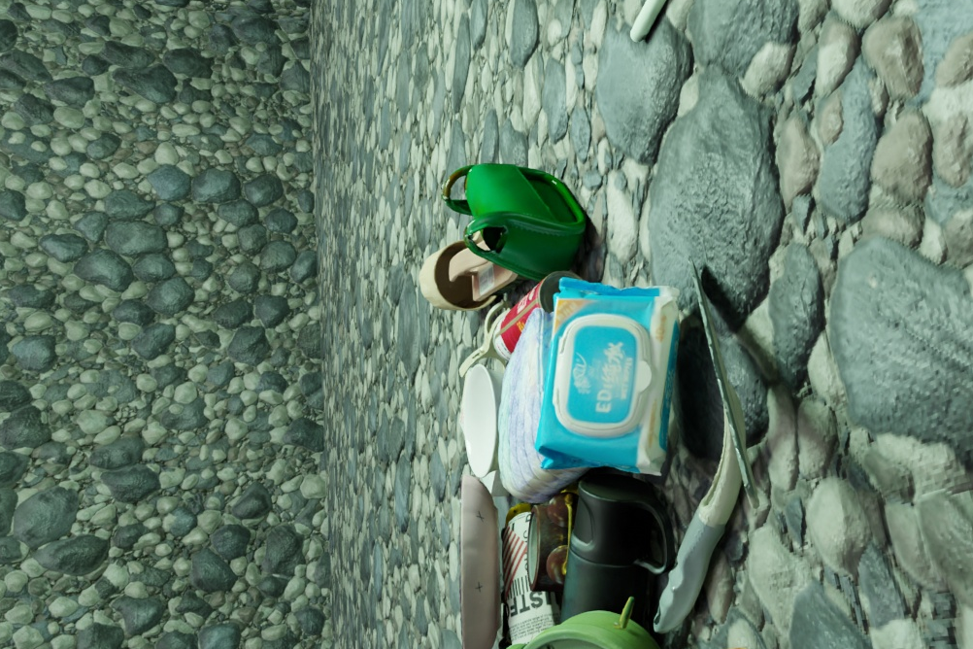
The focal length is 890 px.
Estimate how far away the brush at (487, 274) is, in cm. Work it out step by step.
Opposite edges: (452, 256), (508, 285)
Actual span parallel to the image plane ~ 6.9 cm
Apparent span = sqrt((508 - 452)**2 + (285 - 256)**2) = 63 px
Distance = focal length * actual span / apparent span = 890 * 6.9 / 63 = 97.5 cm
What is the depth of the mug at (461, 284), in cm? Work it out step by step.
Opposite edges: (421, 293), (493, 293)
Actual span parallel to the image plane ~ 8.7 cm
Apparent span = 493 - 421 = 72 px
Distance = focal length * actual span / apparent span = 890 * 8.7 / 72 = 107.5 cm
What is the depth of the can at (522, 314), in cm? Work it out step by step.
Opposite edges: (569, 271), (498, 353)
Actual span parallel to the image plane ~ 10.2 cm
Apparent span = sqrt((569 - 498)**2 + (353 - 271)**2) = 108 px
Distance = focal length * actual span / apparent span = 890 * 10.2 / 108 = 84.1 cm
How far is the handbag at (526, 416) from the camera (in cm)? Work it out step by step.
Opposite edges: (531, 312), (569, 484)
Actual span parallel to the image plane ~ 15.1 cm
Apparent span = sqrt((569 - 531)**2 + (484 - 312)**2) = 176 px
Distance = focal length * actual span / apparent span = 890 * 15.1 / 176 = 76.4 cm
